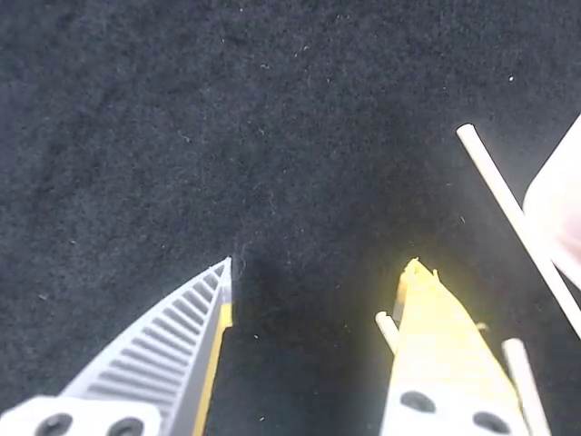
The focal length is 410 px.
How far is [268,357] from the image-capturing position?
0.150 meters

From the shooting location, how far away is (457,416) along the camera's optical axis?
7.1 cm

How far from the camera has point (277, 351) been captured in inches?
5.93

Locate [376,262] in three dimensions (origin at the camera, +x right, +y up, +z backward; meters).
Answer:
(0.037, -0.019, -0.159)

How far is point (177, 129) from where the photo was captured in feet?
0.467

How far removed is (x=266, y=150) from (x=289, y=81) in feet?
0.088

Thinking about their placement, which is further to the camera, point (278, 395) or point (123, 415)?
point (278, 395)

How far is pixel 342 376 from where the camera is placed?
0.512 feet

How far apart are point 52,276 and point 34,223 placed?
0.018 metres

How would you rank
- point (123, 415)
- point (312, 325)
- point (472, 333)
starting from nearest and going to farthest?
point (123, 415) → point (472, 333) → point (312, 325)

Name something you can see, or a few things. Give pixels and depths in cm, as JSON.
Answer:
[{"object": "loose chopstick", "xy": [513, 213], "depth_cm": 17.0}]

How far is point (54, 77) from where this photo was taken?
0.133 meters

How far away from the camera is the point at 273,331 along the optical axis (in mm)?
150

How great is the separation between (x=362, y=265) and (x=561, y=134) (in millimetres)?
104

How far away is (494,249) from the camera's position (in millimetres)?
170

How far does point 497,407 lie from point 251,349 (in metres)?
0.091

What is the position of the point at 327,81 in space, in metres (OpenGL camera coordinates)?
(0.017, 0.049, -0.154)
